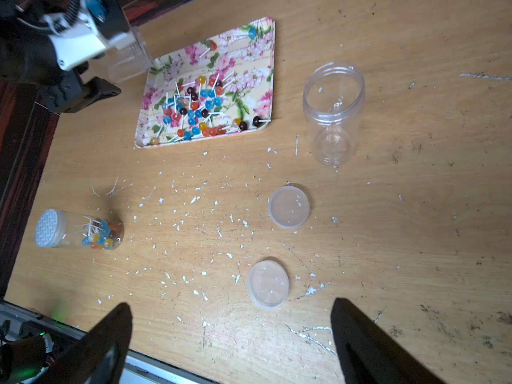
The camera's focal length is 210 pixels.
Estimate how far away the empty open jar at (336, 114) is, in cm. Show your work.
Actual size ≈ 5.1 cm
Edge pixels: (303, 108), (358, 119)
Size in pixels = √((358 - 303)² + (119 - 108)²) = 56 px
Depth = focal length × actual size / size in pixels = 210 × 5.1 / 56 = 19.1 cm
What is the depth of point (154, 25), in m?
0.56
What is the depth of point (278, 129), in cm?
33.8
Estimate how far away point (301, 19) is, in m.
0.37
